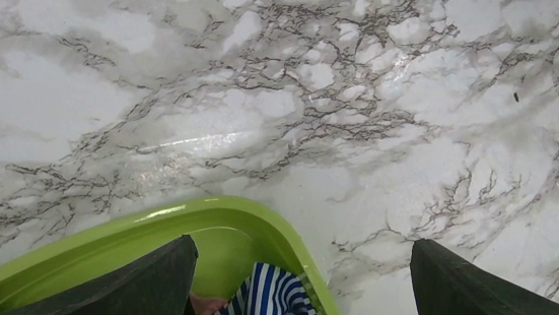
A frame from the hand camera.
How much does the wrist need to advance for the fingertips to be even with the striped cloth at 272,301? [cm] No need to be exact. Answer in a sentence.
The gripper's remaining advance to be level with the striped cloth at 272,301 is 5 centimetres.
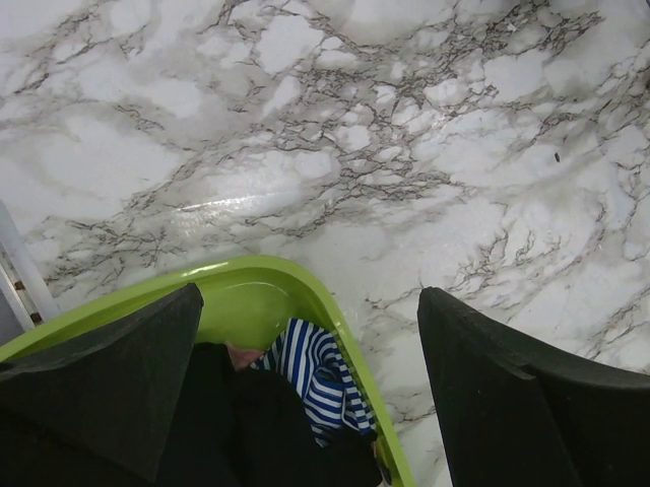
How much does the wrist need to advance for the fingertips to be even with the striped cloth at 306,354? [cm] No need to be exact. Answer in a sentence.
The gripper's remaining advance to be level with the striped cloth at 306,354 is 6 centimetres.
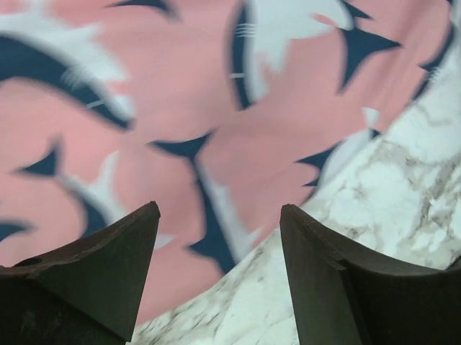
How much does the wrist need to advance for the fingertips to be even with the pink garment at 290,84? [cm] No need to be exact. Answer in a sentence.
The gripper's remaining advance to be level with the pink garment at 290,84 is 10 centimetres.
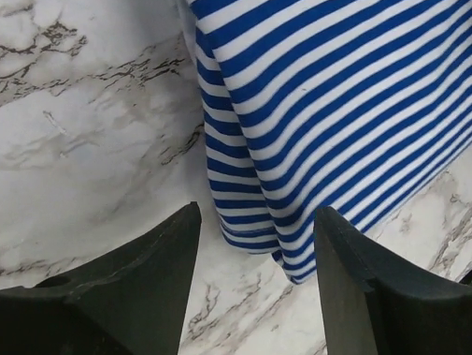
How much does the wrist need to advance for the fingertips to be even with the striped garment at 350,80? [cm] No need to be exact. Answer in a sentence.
The gripper's remaining advance to be level with the striped garment at 350,80 is 5 centimetres.
